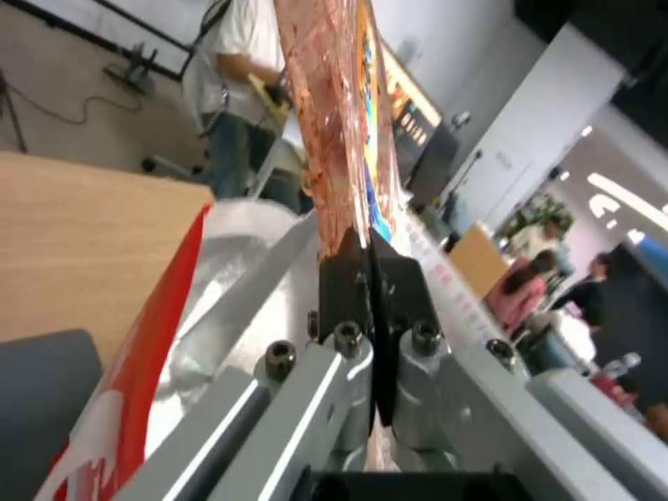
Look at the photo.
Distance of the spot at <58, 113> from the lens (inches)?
70.5 inches
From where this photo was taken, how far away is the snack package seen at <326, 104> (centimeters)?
13.4 centimeters
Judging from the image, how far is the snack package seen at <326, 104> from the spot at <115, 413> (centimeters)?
13.4 centimeters
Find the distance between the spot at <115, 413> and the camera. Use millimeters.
145 millimeters
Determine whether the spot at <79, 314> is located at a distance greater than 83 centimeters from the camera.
no
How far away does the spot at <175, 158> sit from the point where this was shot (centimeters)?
227.5 centimeters
